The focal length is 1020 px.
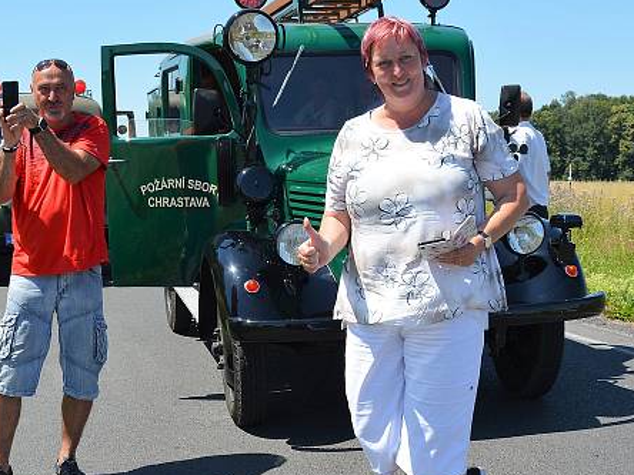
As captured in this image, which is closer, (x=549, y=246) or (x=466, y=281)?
(x=466, y=281)

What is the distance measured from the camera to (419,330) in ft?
11.4

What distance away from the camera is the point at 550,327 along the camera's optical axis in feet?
20.0

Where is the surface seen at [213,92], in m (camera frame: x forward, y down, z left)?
(6.61, -0.95, 0.68)

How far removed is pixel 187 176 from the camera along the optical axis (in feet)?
21.7

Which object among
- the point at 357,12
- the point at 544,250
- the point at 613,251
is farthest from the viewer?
the point at 613,251

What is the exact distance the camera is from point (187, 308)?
795 cm

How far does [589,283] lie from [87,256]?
7.48 metres

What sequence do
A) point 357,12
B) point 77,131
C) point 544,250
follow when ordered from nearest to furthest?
point 77,131 → point 544,250 → point 357,12

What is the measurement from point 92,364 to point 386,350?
1.78 m

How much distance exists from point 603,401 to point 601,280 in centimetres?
501

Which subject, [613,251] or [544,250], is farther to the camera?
[613,251]

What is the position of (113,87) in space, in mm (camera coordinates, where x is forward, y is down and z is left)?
(6441, -960, 1301)

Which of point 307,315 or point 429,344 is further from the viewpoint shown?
point 307,315

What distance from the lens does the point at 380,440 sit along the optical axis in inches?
143

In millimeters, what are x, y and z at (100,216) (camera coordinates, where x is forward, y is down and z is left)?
(4701, -101, 1012)

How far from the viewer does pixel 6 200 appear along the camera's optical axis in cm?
460

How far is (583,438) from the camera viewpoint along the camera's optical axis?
550cm

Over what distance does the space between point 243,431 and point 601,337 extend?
13.0ft

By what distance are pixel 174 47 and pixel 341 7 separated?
2.48 meters

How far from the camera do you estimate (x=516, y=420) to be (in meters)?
5.91

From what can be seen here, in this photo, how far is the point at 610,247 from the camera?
561 inches

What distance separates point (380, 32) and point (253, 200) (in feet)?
8.68
